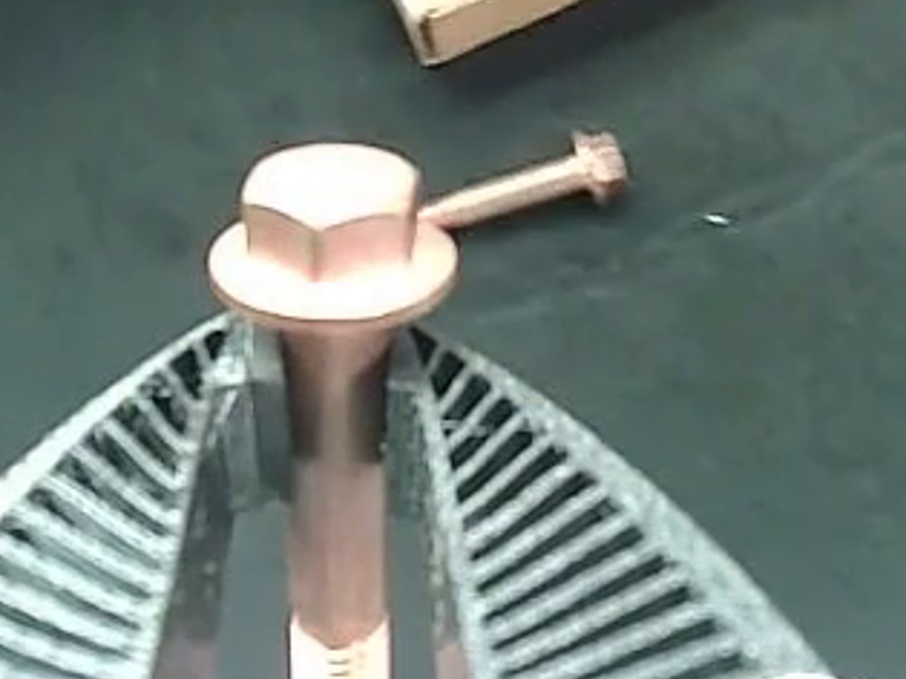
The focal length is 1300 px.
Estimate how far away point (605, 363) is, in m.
0.342
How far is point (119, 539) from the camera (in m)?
0.097
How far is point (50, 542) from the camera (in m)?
0.095
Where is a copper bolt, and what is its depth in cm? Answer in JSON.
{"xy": [593, 174], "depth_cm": 34.5}
